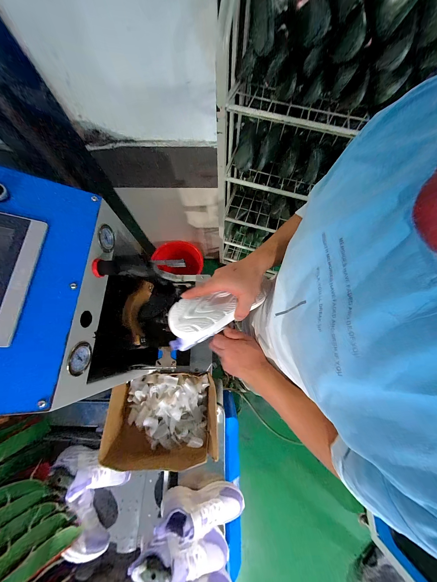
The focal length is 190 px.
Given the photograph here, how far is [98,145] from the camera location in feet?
2.416

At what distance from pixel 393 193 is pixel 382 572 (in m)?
1.986

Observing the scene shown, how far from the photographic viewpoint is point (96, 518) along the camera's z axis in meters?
0.632

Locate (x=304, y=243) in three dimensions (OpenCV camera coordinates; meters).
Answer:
(0.133, -0.074, 0.294)

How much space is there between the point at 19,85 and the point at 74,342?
78.9 centimetres

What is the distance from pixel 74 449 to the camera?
0.676 m

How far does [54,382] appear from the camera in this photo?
0.937 ft

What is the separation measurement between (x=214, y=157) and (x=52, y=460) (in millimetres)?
1228

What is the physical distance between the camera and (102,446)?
0.571 m

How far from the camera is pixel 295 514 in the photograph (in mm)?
1290

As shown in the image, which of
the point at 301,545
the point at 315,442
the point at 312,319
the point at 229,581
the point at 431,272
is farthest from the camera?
the point at 301,545

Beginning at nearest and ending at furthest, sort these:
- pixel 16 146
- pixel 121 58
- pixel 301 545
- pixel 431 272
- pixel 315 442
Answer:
pixel 431 272, pixel 315 442, pixel 121 58, pixel 16 146, pixel 301 545

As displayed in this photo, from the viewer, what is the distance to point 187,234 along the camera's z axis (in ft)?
4.166

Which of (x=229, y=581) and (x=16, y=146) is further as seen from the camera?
(x=16, y=146)

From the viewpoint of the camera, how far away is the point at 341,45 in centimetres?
41.5

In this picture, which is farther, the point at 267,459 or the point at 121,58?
the point at 267,459

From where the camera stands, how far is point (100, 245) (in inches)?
15.23

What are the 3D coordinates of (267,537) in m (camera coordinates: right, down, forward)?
(0.330, 1.681, 1.301)

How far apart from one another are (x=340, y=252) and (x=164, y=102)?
0.945 m

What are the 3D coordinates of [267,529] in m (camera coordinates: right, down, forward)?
(0.337, 1.623, 1.301)

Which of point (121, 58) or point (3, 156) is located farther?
point (3, 156)

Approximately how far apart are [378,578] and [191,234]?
2216 mm

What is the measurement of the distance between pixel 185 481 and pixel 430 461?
794 mm
